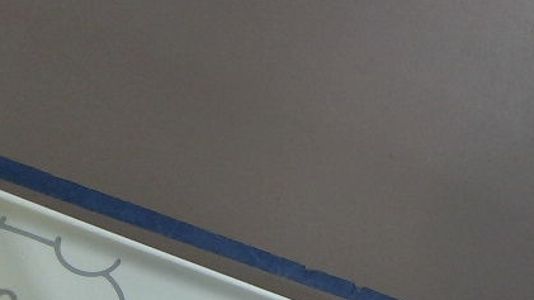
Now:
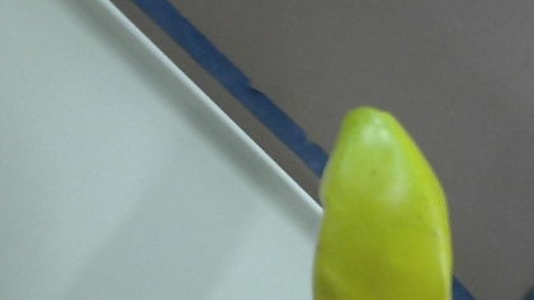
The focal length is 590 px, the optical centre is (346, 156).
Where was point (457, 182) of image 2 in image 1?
[471, 267]
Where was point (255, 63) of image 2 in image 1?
[304, 253]
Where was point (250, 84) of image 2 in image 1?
[306, 268]
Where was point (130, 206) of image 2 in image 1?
out of view
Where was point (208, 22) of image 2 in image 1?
[263, 240]
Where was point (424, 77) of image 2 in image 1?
[421, 206]
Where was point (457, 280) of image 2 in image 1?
out of view
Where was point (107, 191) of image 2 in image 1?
out of view
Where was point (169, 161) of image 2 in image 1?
out of view
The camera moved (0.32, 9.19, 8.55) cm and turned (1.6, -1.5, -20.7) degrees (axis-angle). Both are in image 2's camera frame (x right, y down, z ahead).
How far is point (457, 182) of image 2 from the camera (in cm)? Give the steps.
Same point in image 1: (471, 267)
Lens distortion: small
Corrected for the turn = (471, 267) rotated by (-1.6, 1.5, 20.7) degrees = (437, 325)
Parallax in y = 325 - 182 = 143 px
Pixels from centre = 325 - 156 = 169 px
Depth = (focal length * move down - pixels from centre * move ahead) / parallax = (590 * 9.19 - 169 * 8.55) / 143 = (5422.1 - 1444.95) / 143 = 3977.15 / 143 = 27.8 cm
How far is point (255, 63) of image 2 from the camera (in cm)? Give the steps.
Same point in image 1: (304, 253)
Lens distortion: small
Corrected for the turn = (304, 253) rotated by (-1.6, 1.5, 20.7) degrees = (284, 251)
Parallax in y = 251 - 63 = 188 px
Pixels from centre = 251 - 156 = 95 px
Depth = (focal length * move down - pixels from centre * move ahead) / parallax = (590 * 9.19 - 95 * 8.55) / 188 = (5422.1 - 812.25) / 188 = 4609.85 / 188 = 24.5 cm
